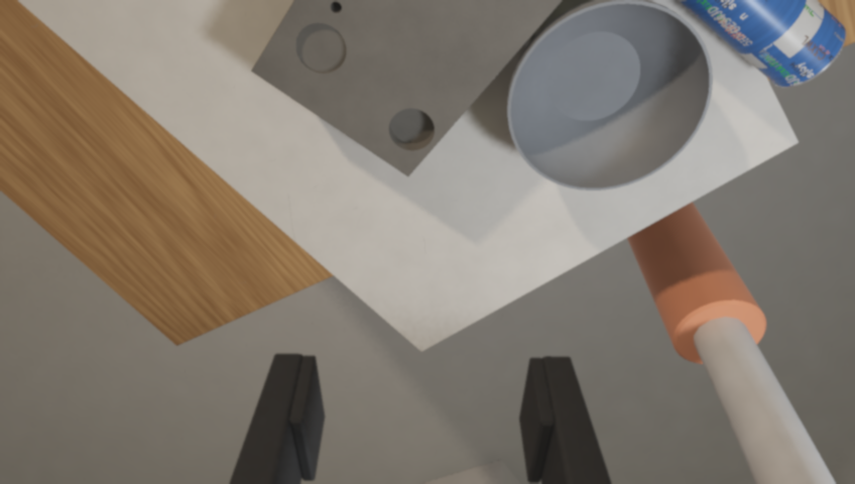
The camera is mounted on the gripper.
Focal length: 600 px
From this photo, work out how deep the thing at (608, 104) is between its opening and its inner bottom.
5 cm.

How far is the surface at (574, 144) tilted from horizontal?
42 degrees.

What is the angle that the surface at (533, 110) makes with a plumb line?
49 degrees.

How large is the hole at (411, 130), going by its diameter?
3 cm.

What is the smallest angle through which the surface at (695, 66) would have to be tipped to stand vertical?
19 degrees.

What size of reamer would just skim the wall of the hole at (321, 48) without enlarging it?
3 cm.

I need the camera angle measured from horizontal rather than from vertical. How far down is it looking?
54 degrees.

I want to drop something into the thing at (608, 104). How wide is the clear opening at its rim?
14 cm.

